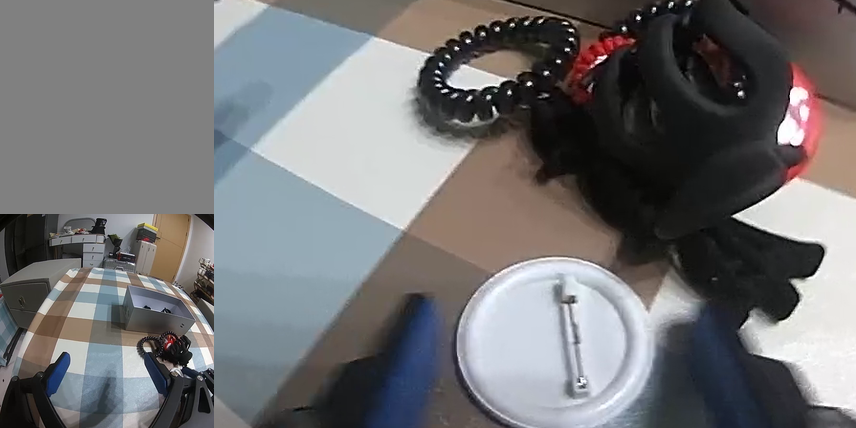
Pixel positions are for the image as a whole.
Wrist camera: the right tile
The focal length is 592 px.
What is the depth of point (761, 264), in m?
0.123
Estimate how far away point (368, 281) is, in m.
0.135
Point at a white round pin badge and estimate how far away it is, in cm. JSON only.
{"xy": [555, 357], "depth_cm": 12.0}
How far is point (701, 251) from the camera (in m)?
0.129
